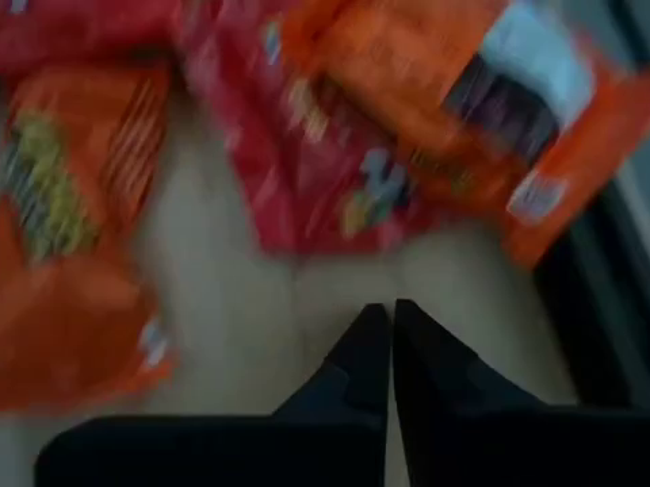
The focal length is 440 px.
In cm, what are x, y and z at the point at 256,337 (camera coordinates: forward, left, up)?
(10.7, 1.7, -2.3)

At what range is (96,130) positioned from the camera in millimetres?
96

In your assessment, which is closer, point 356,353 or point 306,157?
point 356,353

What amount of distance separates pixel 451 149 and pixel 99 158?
0.074 meters

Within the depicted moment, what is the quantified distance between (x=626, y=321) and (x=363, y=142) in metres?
0.075

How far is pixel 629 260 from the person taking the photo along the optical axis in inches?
4.06

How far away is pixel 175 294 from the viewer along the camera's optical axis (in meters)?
0.108

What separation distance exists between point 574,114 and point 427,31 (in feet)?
0.112

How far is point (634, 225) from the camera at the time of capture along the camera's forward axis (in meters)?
0.105

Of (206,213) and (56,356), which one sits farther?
(206,213)

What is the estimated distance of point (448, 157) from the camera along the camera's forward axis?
0.092 meters

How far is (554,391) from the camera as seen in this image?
0.111 m

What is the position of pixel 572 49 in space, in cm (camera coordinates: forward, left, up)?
(8.8, -5.0, 3.9)

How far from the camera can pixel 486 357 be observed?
111 millimetres

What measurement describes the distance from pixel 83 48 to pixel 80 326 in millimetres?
59

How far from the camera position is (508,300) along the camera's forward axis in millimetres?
115

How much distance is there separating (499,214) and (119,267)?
7.8cm

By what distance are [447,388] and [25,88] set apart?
102 mm

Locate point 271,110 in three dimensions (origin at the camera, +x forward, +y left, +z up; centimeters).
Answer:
(10.3, 1.2, 3.1)

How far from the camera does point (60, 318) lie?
87 mm

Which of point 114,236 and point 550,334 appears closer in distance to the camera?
point 114,236
